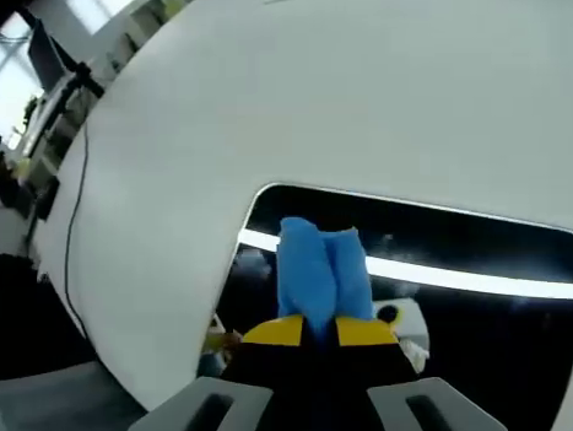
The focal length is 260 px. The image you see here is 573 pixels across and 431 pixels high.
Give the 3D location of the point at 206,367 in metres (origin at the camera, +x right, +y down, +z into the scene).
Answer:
(-0.053, 0.099, 0.143)

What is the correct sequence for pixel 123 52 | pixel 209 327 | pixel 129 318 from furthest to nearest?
pixel 123 52 > pixel 129 318 > pixel 209 327

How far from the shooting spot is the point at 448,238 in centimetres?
12.0

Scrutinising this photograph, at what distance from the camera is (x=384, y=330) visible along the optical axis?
0.286 ft

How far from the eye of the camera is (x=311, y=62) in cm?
22.6

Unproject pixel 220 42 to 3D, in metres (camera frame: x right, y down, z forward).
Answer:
(-0.110, -0.269, 0.332)

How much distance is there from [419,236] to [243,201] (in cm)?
12.0

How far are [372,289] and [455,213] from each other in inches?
2.53

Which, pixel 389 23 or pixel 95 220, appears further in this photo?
pixel 95 220

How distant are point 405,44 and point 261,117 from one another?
161 mm

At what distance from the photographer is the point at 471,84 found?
0.153 meters

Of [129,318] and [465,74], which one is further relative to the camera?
[129,318]

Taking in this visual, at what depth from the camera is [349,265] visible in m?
0.114

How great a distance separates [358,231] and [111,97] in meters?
0.626

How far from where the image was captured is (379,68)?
0.191 m

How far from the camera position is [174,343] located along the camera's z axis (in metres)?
0.162

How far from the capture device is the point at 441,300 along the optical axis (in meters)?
0.111

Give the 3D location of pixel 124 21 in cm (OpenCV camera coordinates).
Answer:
(-287.7, -321.4, 282.5)

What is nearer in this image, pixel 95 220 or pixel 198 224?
pixel 198 224

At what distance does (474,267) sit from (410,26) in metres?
0.257

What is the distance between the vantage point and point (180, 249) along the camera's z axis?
19.1 cm

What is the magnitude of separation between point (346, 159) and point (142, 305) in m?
0.199

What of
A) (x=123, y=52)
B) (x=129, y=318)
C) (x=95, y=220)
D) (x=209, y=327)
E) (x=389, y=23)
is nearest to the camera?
(x=209, y=327)
